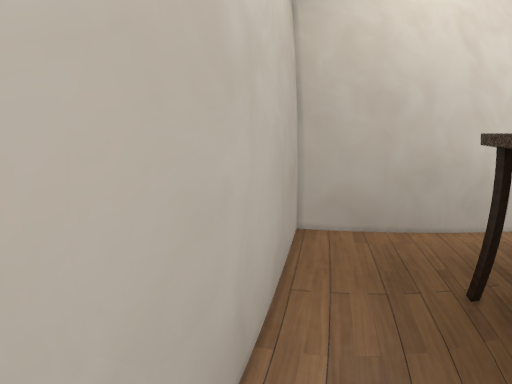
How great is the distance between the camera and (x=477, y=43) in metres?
1.092

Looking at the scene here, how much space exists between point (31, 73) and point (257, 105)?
0.582 metres

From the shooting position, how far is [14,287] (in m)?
0.090

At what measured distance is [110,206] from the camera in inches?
7.30

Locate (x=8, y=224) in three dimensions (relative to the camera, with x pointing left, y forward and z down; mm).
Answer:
(154, 92, 20)

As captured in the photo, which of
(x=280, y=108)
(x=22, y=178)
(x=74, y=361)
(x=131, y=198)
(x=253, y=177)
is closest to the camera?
(x=22, y=178)

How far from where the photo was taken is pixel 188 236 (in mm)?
320

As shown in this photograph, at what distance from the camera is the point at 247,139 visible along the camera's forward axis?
562mm

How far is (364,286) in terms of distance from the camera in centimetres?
100.8

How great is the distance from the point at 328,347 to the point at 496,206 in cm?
86.9

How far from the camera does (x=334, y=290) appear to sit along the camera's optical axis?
1006mm

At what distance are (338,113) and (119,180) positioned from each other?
1.646m

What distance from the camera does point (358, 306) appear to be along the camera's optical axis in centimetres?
87.0

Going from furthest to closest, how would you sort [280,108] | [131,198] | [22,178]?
1. [280,108]
2. [131,198]
3. [22,178]

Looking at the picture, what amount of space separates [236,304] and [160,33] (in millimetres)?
542

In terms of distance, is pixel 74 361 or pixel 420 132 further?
pixel 420 132

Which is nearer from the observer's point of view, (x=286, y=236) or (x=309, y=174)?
(x=286, y=236)

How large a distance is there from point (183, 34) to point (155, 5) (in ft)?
0.221

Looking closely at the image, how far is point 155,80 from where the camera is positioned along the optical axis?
0.756ft

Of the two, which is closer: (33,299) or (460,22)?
(33,299)

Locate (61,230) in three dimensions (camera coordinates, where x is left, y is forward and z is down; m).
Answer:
(0.142, 0.135, 0.028)

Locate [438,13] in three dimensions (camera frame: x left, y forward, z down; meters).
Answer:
(-1.459, 1.146, -1.427)

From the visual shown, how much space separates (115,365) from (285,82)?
4.028 ft
